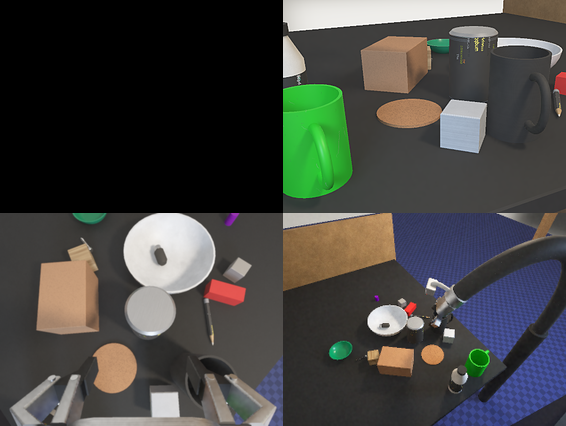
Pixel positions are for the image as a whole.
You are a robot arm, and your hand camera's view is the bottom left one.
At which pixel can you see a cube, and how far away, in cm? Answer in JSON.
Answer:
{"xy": [164, 401], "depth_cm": 22.9}

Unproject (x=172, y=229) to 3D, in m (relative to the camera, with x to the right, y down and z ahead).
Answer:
(0.071, -0.208, 0.318)

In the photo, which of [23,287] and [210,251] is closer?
[210,251]

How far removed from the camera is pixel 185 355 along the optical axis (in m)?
0.237

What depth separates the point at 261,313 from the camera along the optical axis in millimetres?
304

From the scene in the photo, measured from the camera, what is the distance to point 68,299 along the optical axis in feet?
0.783

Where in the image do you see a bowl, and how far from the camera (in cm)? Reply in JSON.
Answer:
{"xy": [179, 249], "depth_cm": 33.1}

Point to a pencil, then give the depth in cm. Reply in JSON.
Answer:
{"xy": [208, 319], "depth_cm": 29.3}

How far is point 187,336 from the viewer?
29.5cm

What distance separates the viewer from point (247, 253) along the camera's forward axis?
1.098 feet

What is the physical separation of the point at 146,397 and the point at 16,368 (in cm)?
27.6

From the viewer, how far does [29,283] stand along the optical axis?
0.325 metres

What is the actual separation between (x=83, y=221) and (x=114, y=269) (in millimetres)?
136

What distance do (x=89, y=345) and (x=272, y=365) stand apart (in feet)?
1.249

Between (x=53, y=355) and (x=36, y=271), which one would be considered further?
(x=36, y=271)

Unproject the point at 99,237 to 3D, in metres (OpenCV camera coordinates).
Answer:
(-0.107, -0.205, 0.348)

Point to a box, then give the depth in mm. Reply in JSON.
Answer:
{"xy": [68, 298], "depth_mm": 239}

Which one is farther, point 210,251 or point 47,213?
point 47,213

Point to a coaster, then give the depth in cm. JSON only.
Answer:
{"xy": [115, 368], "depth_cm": 28.0}

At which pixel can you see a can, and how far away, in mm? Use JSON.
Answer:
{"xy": [149, 312], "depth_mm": 194}

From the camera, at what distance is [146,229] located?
1.022 feet

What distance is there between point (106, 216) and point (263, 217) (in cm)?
40.7

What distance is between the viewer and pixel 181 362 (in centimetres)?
22.5
